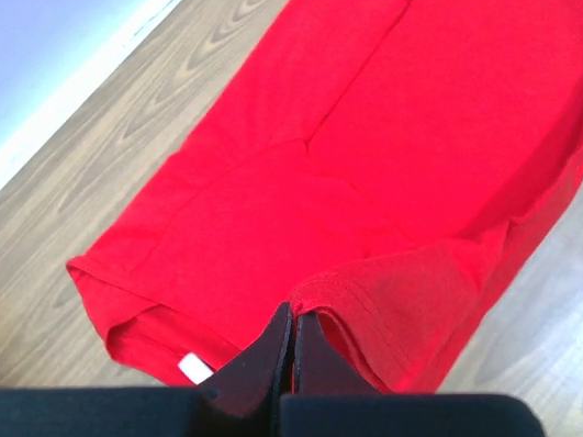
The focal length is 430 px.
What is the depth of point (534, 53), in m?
0.36
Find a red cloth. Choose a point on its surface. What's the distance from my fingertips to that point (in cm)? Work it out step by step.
Where the fingertips would meet: at (296, 313), depth ≈ 14.9 cm
Red cloth: at (403, 137), depth ≈ 36.6 cm
Forward = object depth - fingertip depth = 36.6 - 14.9 = 21.7 cm
Right of the fingertips ≈ 8.2 cm
Down from the fingertips ≈ -12.2 cm
Distance = √(forward² + right² + down²) = √(21.7² + 8.2² + (-12.2)²) = 26.2 cm
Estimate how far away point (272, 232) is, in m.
0.37
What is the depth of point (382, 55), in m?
0.38
